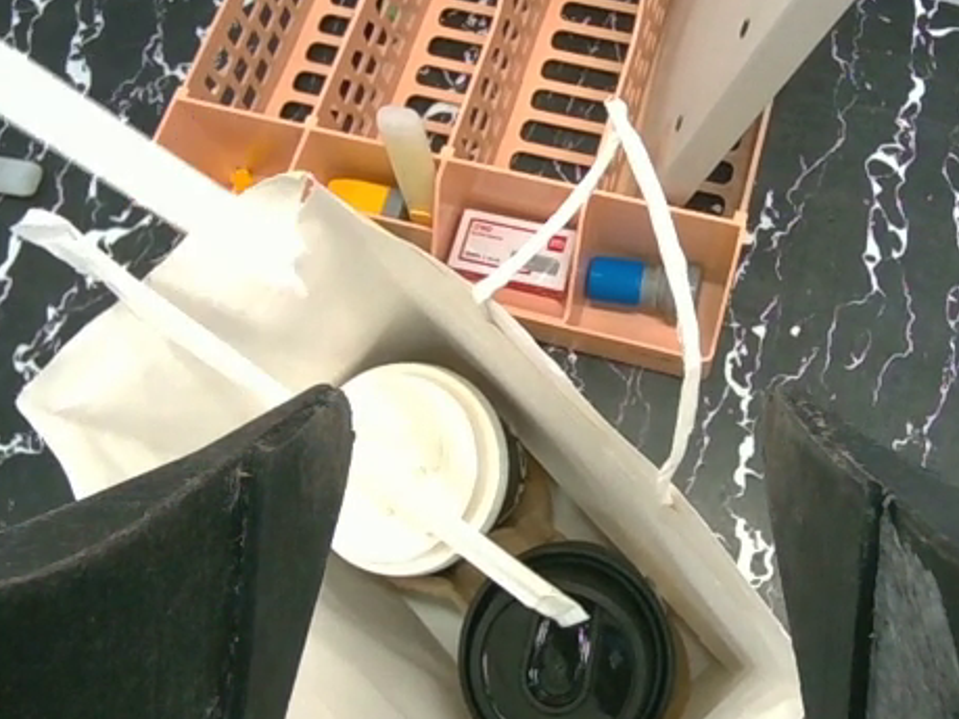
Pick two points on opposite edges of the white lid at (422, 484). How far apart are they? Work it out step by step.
Physical size: about 8.5 cm
Edges: (416, 573), (430, 367)
Apparent size = sqrt((430 - 416)^2 + (573 - 367)^2) = 206 px
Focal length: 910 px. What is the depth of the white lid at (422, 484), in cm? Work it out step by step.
Distance from the camera = focal length * physical size / apparent size = 910 * 8.5 / 206 = 37.5 cm
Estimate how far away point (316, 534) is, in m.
0.136
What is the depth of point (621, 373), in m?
0.534
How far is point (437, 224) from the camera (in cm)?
50.1
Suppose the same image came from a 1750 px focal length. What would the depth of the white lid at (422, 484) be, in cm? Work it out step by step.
Distance from the camera = focal length * physical size / apparent size = 1750 * 8.5 / 206 = 72.2 cm
